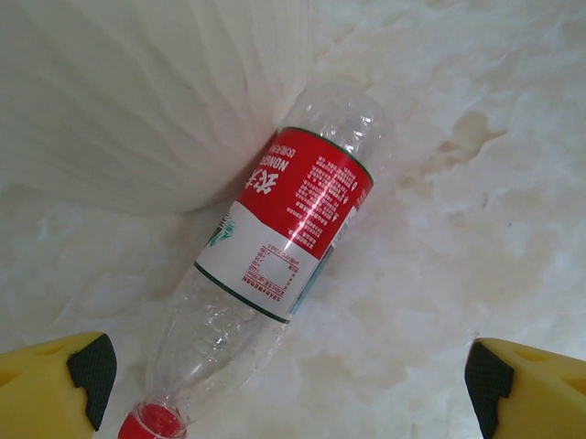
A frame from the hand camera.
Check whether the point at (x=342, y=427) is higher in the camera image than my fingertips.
No.
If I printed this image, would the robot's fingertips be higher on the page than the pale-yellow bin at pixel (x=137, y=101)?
No.
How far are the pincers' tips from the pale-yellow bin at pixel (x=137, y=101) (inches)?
~3.6 inches.
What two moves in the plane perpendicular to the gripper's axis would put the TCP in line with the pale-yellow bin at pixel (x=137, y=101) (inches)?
Left: 2.0 inches and up: 2.2 inches.
